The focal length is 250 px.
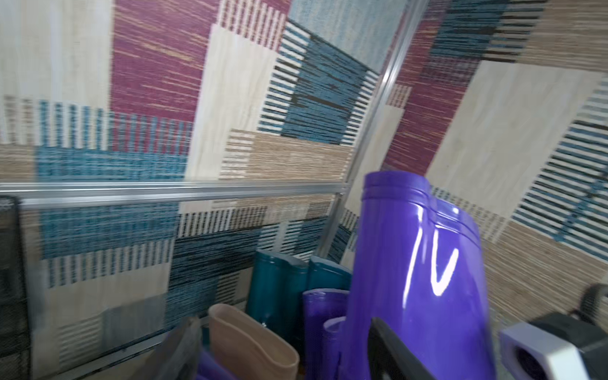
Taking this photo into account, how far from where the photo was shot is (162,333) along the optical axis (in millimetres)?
597

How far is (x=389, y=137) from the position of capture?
31.00 inches

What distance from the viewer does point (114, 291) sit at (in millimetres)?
478

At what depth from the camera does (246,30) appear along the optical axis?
1.409 feet

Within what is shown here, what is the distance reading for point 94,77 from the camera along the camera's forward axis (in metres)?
0.318

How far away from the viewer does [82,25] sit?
28.7 centimetres

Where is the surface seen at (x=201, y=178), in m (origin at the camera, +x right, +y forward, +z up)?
(-0.218, 0.507, 0.024)

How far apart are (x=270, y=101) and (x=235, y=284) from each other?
1.651 ft

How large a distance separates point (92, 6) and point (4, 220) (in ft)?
0.950

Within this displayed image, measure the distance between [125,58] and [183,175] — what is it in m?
0.209

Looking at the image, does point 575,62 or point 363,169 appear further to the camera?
point 363,169

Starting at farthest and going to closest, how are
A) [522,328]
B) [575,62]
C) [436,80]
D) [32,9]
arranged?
1. [436,80]
2. [575,62]
3. [32,9]
4. [522,328]

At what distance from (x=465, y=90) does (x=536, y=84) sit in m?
0.126

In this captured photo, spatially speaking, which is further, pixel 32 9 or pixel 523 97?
pixel 523 97

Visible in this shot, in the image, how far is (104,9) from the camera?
0.294 m

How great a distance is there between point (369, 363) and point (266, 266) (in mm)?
500

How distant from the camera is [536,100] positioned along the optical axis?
0.564 m

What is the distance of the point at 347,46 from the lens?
0.623 meters

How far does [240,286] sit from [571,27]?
37.52 inches

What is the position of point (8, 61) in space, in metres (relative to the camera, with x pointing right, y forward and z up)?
(-0.345, 0.259, 0.142)

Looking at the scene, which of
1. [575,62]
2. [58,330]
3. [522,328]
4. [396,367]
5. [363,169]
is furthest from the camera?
[363,169]

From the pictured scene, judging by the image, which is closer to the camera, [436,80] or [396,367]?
[396,367]

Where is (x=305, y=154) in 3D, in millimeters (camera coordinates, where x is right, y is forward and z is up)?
(0, 699, 95)
